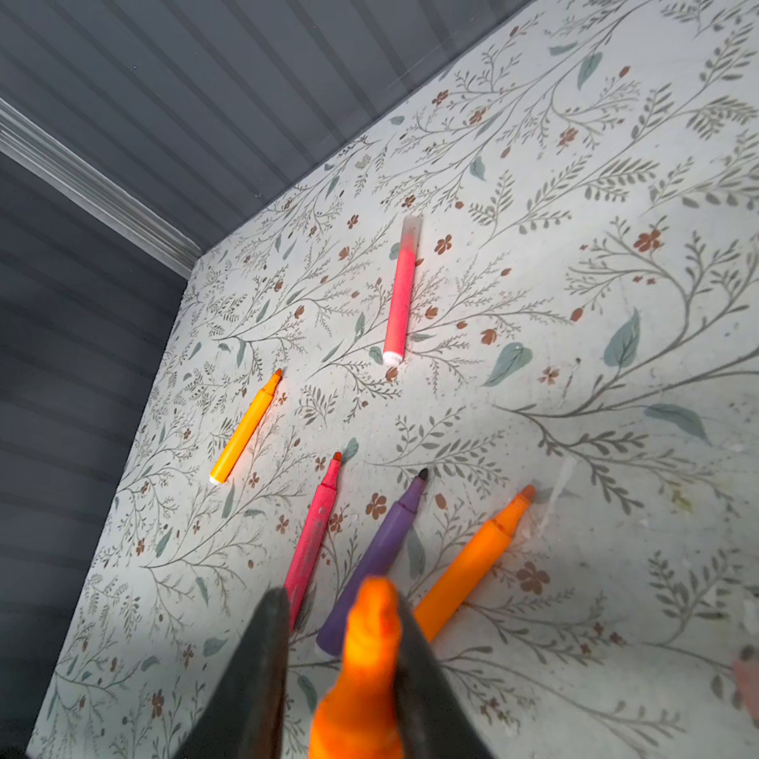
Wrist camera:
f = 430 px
To bring the camera into contact with one of the yellow-orange pen at 243,431 or the purple pen at 379,546, which needs more travel?
The yellow-orange pen.
If both were the same real size, which would look bigger in the photo: the purple pen at 379,546 or the yellow-orange pen at 243,431?
The purple pen.
If x runs from the photo's left edge rightward, is the yellow-orange pen at 243,431's x minus the purple pen at 379,546's x negative?
Yes.
If the yellow-orange pen at 243,431 slid a bit rightward in the camera's view, would the room between it and the gripper become smaller or larger?
Smaller.
Scanning the photo from top to bottom, which of the purple pen at 379,546 or the yellow-orange pen at 243,431 would you reach last?
The purple pen.
